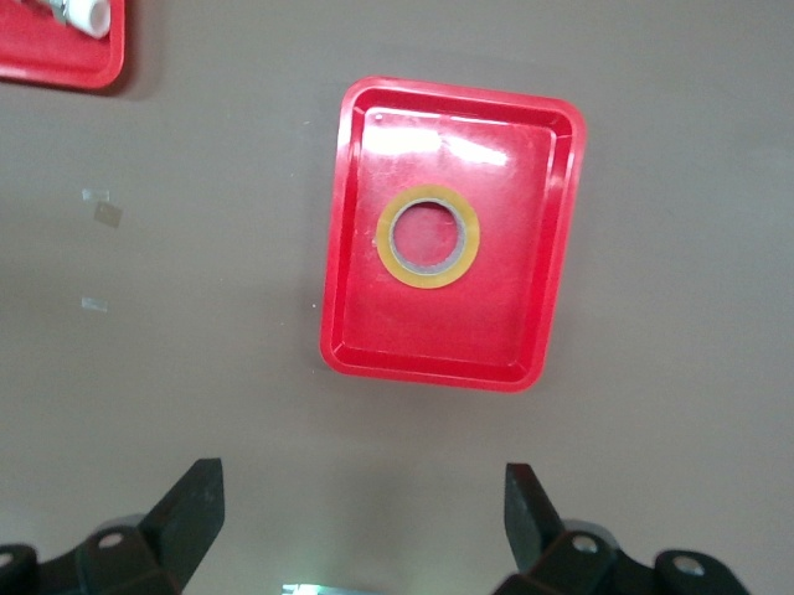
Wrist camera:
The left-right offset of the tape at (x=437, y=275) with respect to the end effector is 5.6 cm right.
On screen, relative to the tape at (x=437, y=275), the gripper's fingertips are lower.
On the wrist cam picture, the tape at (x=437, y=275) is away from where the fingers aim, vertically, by 4.2 cm up.
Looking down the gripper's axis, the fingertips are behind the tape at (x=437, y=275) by 38.9 cm.
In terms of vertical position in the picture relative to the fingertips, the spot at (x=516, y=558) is further down.
